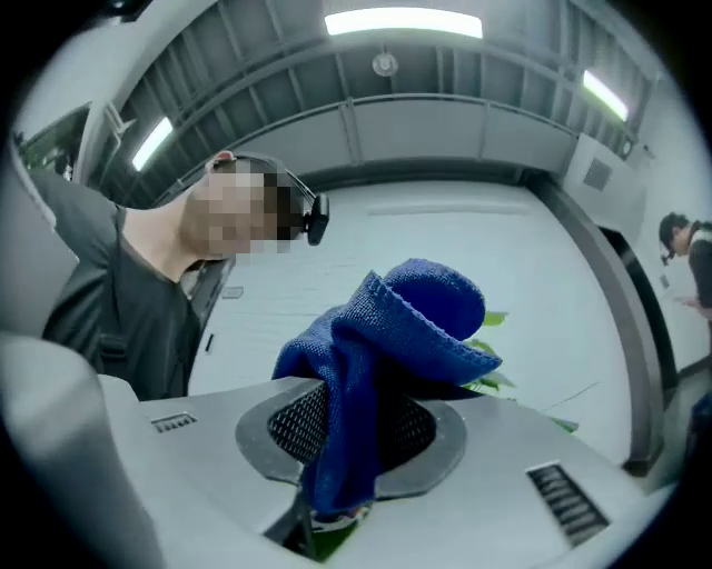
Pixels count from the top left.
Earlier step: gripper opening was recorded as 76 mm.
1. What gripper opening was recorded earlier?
The recorded gripper opening was 76 mm.
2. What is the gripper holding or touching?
A blue cloth
3. Which is nearest the camera out of the spot at (320, 189) and the spot at (259, 280)?
the spot at (259, 280)
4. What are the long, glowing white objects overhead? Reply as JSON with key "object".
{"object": "ceiling lights"}
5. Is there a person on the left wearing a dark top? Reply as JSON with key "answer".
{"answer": "yes"}
